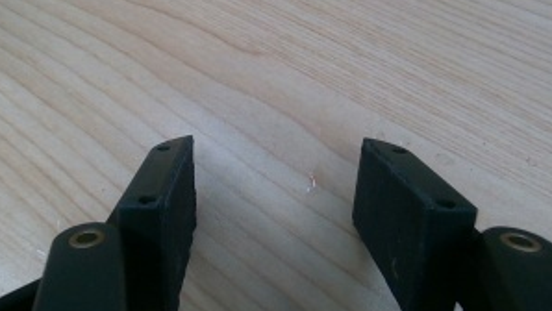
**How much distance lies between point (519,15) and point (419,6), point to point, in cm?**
4 cm

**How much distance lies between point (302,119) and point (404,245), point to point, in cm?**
6 cm

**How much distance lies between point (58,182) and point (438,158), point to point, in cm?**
11 cm

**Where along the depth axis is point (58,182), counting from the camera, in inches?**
4 in

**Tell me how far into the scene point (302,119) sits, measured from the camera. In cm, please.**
13 cm

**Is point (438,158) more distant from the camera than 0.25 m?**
No

